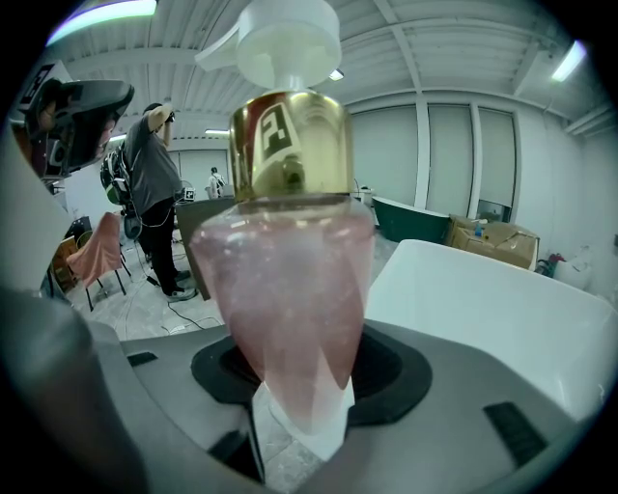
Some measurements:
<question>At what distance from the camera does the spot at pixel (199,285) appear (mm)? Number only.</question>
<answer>996</answer>
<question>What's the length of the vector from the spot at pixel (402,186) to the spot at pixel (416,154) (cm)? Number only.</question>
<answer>71.3</answer>
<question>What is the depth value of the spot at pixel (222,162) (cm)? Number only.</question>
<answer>474.6</answer>
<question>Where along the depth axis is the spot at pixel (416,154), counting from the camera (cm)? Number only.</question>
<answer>220.7</answer>
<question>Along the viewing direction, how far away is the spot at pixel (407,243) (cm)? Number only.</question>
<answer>57.1</answer>
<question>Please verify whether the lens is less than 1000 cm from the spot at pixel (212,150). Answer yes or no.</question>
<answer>Yes</answer>
